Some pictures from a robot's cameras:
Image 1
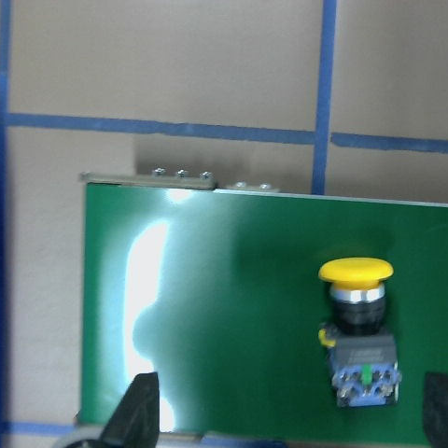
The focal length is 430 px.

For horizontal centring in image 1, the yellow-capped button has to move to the left.
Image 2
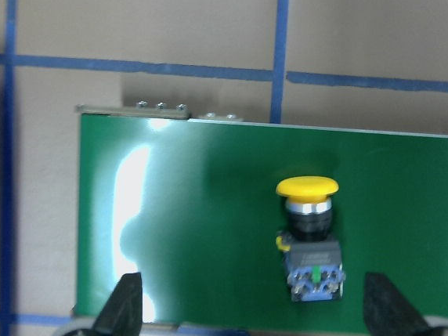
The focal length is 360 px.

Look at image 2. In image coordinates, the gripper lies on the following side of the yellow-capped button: left.
